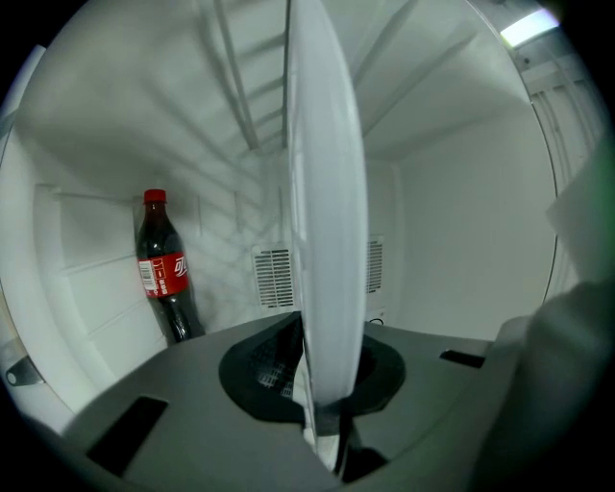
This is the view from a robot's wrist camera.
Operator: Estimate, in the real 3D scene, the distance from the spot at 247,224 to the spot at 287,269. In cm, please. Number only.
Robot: 8.1
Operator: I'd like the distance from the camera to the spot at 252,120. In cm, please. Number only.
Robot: 9.8
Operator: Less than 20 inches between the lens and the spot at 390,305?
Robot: yes
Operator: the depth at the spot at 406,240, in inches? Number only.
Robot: 7.9
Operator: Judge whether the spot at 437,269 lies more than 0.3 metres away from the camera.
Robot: no
